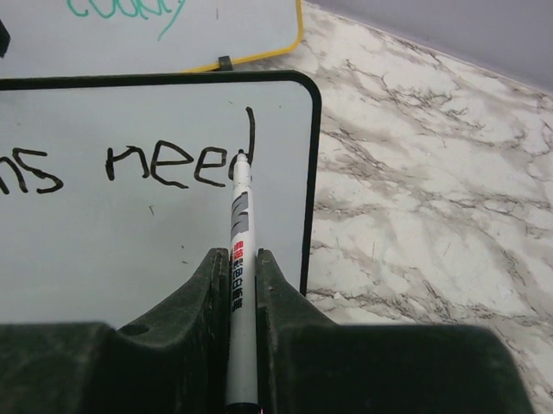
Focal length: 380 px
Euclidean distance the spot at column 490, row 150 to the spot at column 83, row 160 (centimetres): 46
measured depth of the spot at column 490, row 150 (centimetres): 48
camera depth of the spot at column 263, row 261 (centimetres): 12
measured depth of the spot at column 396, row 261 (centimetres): 39
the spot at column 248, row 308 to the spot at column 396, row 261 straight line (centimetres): 31
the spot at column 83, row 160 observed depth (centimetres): 22
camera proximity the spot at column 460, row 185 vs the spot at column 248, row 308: spot at column 248, row 308
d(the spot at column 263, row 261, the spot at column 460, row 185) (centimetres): 39
